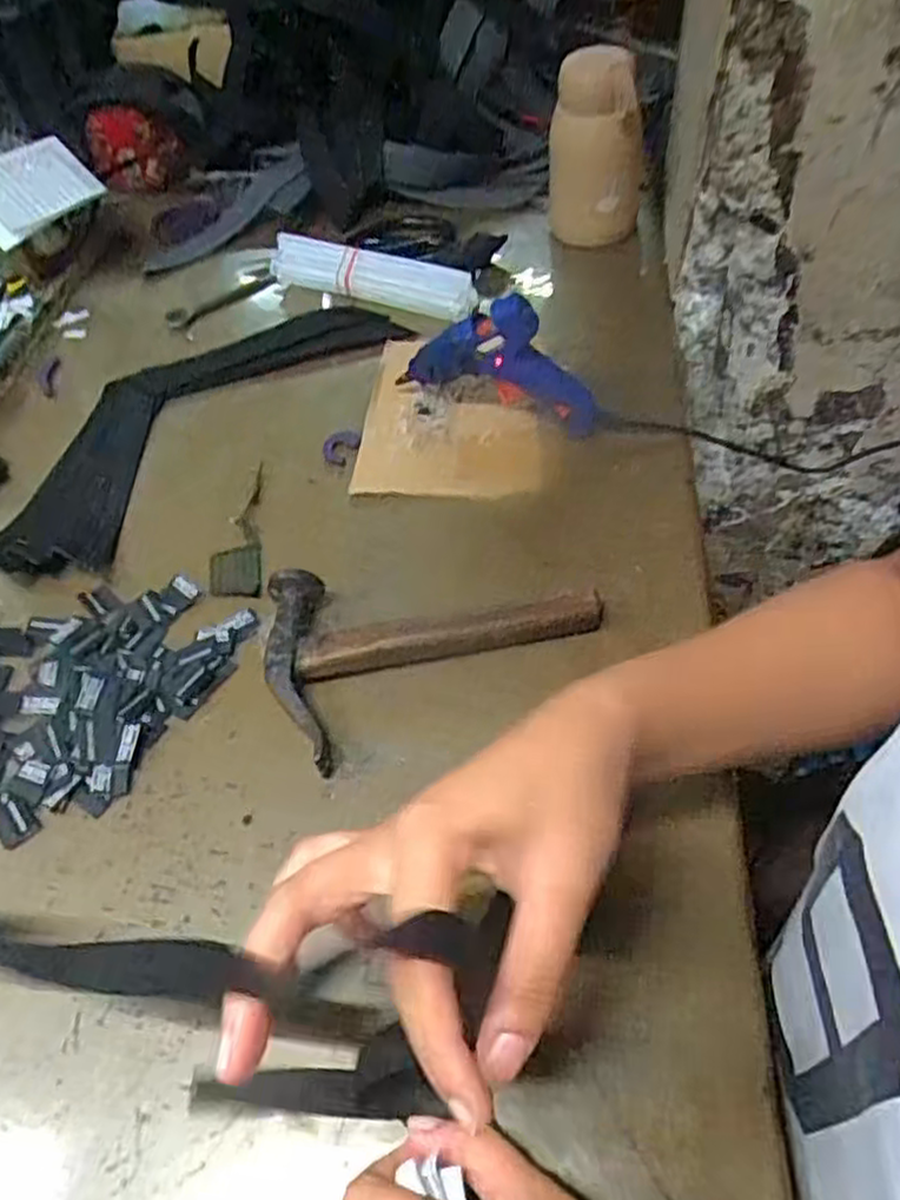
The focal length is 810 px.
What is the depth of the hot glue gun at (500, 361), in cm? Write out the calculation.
Opposite edges: (409, 361), (599, 419)
Actual span ~ 13.3 cm
Span in the image = sqrt((599 - 409)**2 + (419 - 361)**2) = 199 px
Distance from the camera = focal length * actual span / span in the image = 810 * 13.3 / 199 = 54.1 cm
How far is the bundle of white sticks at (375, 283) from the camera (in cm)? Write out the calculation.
Opposite edges: (273, 255), (477, 301)
Actual span ~ 17.6 cm
Span in the image = sqrt((477 - 273)**2 + (301 - 255)**2) = 209 px
Distance from the camera = focal length * actual span / span in the image = 810 * 17.6 / 209 = 68.2 cm
